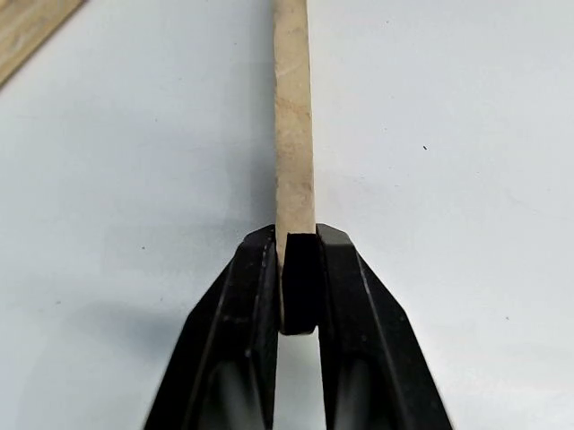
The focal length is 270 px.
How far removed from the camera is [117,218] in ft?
0.37

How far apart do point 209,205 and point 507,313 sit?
0.12m

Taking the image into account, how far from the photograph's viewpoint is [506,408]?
0.10 metres

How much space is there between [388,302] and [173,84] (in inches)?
5.12

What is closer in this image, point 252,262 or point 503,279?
point 252,262

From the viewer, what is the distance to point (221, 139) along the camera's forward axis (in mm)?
120

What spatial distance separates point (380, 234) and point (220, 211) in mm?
67

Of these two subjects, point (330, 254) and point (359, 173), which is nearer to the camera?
point (330, 254)

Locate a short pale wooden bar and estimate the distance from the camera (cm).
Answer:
(294, 116), 9.2 cm

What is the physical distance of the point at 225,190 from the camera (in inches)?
4.52

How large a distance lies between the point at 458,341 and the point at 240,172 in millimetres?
108

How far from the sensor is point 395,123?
0.405ft

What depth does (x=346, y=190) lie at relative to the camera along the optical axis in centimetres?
11.6

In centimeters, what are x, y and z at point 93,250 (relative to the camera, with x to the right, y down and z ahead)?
(-8.0, 1.1, 11.0)

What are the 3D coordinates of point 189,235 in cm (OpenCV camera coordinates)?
(-4.2, 0.4, 11.1)

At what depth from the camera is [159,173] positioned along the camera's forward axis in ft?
0.38

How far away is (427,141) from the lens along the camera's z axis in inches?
4.81
